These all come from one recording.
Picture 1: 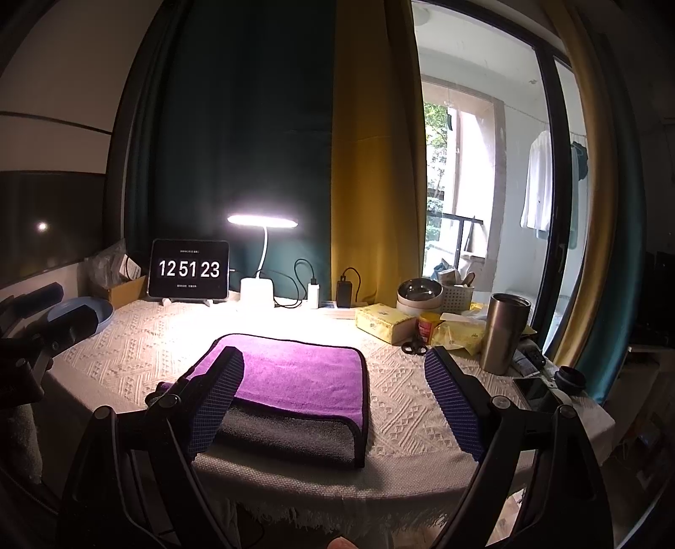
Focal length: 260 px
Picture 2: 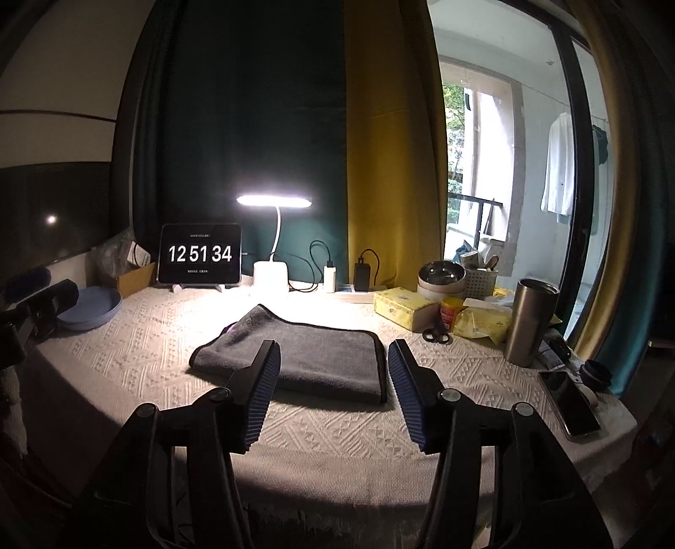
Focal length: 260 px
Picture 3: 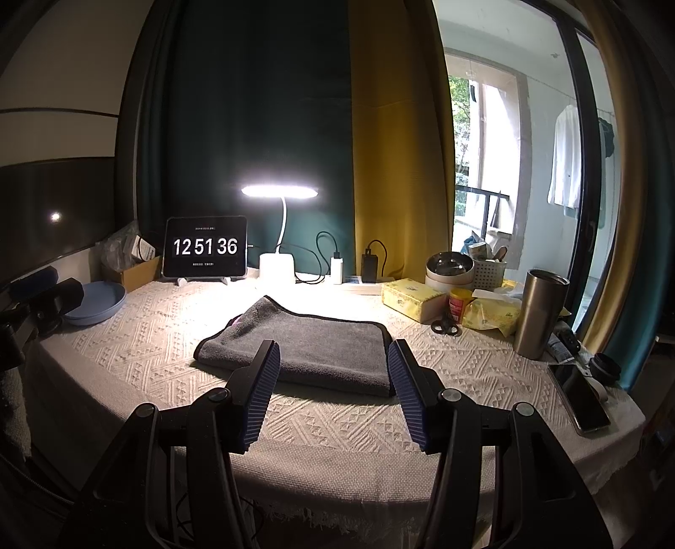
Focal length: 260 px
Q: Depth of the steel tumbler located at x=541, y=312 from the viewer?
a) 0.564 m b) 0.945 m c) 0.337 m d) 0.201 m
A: c
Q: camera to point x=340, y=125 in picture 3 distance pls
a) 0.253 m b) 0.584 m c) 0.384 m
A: b
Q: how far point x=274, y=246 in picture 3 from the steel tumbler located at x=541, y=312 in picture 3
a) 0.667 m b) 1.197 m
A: a
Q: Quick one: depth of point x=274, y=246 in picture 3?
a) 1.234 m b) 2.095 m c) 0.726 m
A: c
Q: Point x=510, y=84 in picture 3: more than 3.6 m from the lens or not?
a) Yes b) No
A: b
